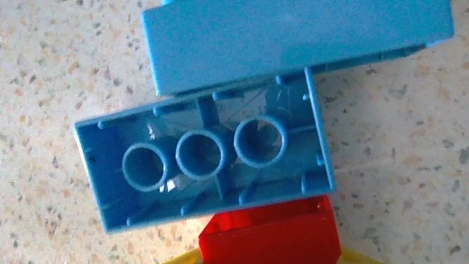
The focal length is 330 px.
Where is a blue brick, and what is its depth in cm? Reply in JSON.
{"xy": [168, 160], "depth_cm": 8.5}
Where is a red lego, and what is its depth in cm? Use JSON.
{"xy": [271, 255], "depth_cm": 7.3}
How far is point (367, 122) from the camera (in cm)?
9.8
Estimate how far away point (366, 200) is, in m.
0.101
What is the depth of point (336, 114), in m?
0.099
